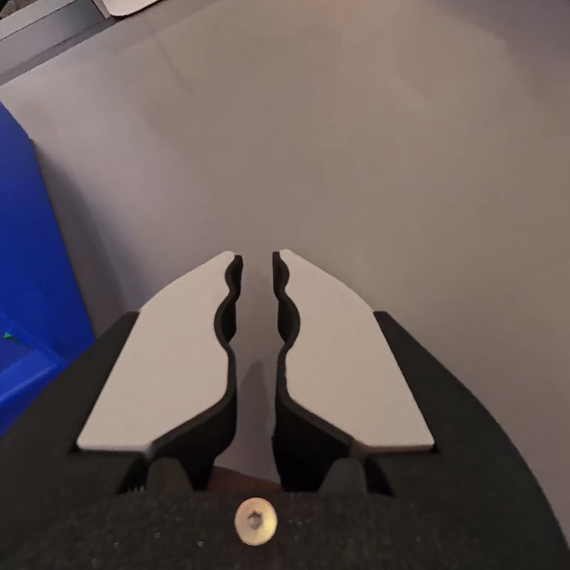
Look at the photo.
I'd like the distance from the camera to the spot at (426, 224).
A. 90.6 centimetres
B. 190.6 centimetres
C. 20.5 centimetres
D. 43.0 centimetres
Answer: C
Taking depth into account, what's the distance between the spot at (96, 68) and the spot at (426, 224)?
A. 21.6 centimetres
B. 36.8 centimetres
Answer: B
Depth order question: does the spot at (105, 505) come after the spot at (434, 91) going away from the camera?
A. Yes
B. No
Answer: B
